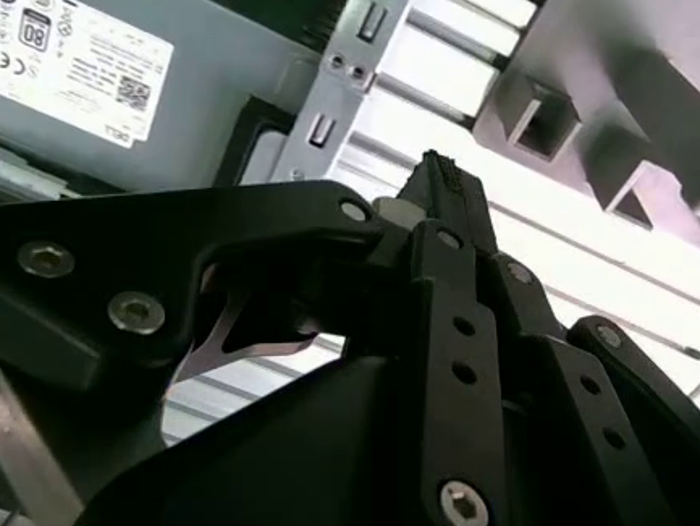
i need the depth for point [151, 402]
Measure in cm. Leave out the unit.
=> 8.0
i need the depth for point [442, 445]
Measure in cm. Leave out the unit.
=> 7.2
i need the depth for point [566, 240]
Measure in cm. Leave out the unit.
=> 41.1
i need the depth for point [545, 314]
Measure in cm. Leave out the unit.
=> 11.8
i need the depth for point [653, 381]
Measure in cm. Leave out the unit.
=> 11.1
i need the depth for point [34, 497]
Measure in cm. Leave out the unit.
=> 7.7
